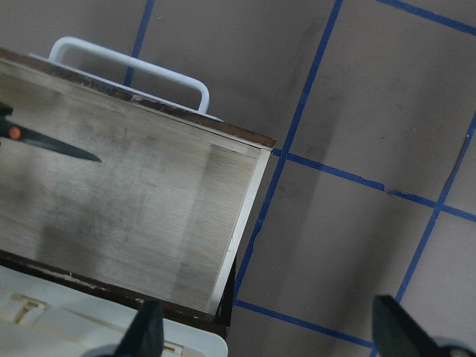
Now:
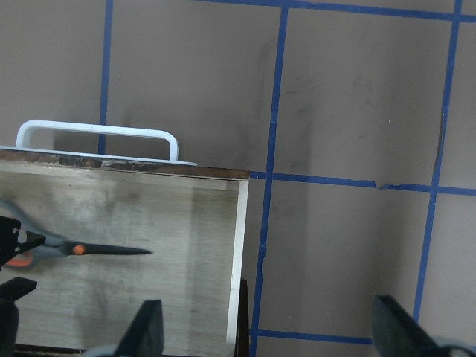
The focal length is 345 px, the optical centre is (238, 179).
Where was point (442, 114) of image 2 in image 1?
[467, 135]
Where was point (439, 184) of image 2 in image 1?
[445, 203]
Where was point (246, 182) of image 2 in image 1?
[268, 151]
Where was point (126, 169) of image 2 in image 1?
[154, 109]
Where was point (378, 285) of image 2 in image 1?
[360, 284]
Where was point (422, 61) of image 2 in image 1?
[462, 78]
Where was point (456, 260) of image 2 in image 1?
[440, 279]
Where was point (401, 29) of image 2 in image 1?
[451, 41]
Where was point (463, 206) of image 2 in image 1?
[461, 229]
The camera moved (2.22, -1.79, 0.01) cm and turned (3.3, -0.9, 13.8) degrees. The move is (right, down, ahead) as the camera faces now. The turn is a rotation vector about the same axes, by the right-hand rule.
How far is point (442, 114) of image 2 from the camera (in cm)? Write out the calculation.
Match in image 1: (467, 135)
Lens distortion: small
With the camera's turn undone = (467, 135) rotated by (-3.3, 0.9, -13.8) degrees = (458, 101)
Parallax in x = 458 - 442 = 16 px
Pixels from centre = 458 - 238 = 220 px
Depth = (focal length × move right - pixels from centre × move ahead) / parallax = (345 × 2.22 - 220 × 0.01) / 16 = (765.9 - 2.2) / 16 = 763.7 / 16 = 47.7 cm
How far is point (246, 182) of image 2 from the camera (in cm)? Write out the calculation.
Match in image 1: (268, 151)
Lens distortion: small
With the camera's turn undone = (268, 151) rotated by (-3.3, 0.9, -13.8) degrees = (268, 164)
Parallax in x = 268 - 246 = 22 px
Pixels from centre = 268 - 238 = 30 px
Depth = (focal length × move right - pixels from centre × move ahead) / parallax = (345 × 2.22 - 30 × 0.01) / 22 = (765.9 - 0.3) / 22 = 765.6 / 22 = 34.8 cm
